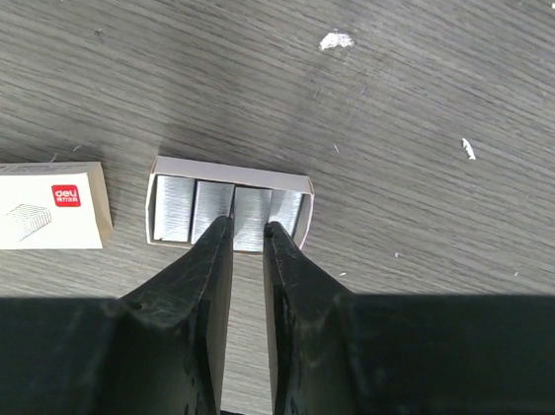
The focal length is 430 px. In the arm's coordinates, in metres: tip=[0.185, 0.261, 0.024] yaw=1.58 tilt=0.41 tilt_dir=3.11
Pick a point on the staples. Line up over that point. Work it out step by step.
Staples: pixel (174, 208)
Where the gripper would land: (246, 220)
Offset right in the image ≈ -0.025 m
Offset up in the image ≈ 0.006 m
Image right, in the arm's axes = (cos(yaw), sin(yaw)) = (cos(1.58), sin(1.58)) = (-0.009, 1.000)
Image up, in the arm's axes = (-sin(yaw), cos(yaw)) = (-1.000, -0.009)
Move = offset right × image right + offset up × image up = -0.025 × (-0.009, 1.000) + 0.006 × (-1.000, -0.009) = (-0.006, -0.025) m
New position = tip + move = (0.185, 0.261) + (-0.006, -0.025) = (0.179, 0.236) m
Length of the move = √((-0.006)² + (-0.025)²) = 0.026 m
Lined up before moving (within 0.02 m)? 0.026 ≥ 0.02, so no
